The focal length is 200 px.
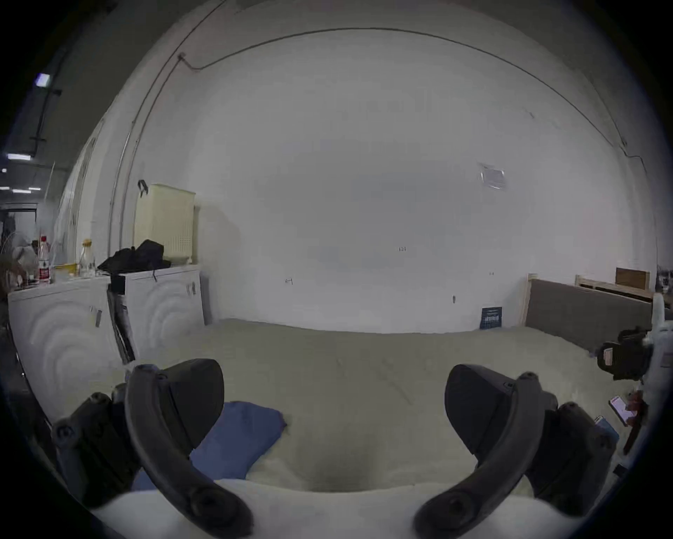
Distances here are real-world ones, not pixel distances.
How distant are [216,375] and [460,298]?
4.105 feet

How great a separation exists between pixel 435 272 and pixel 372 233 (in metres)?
0.424

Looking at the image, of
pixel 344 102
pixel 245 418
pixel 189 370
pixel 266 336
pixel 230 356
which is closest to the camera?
pixel 189 370

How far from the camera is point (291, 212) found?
1.111m

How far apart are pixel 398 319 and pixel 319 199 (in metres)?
0.819

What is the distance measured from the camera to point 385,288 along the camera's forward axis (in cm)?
107.8

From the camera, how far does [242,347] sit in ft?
2.508

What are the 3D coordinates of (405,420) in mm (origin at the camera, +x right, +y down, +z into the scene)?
(173, 382, 393)

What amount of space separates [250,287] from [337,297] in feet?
1.815

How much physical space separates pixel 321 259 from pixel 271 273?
316 millimetres

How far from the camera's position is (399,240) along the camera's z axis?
3.463 feet

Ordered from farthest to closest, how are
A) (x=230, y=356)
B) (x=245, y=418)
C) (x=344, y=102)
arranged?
(x=344, y=102)
(x=230, y=356)
(x=245, y=418)

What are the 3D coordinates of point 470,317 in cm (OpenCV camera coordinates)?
(82.5, 28.9, 103.1)

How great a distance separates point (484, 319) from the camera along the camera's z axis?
101.4 cm

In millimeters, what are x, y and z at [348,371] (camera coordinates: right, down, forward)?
(43, 360, 652)

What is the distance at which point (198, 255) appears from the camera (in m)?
1.199

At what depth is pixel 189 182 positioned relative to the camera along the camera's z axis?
1.175m

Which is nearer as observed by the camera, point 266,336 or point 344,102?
point 266,336

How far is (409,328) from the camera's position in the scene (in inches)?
42.36

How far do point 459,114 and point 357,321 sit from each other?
1586mm

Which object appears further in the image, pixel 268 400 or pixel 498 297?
pixel 498 297

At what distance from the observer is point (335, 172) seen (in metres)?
1.069

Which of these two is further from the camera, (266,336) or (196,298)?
(196,298)
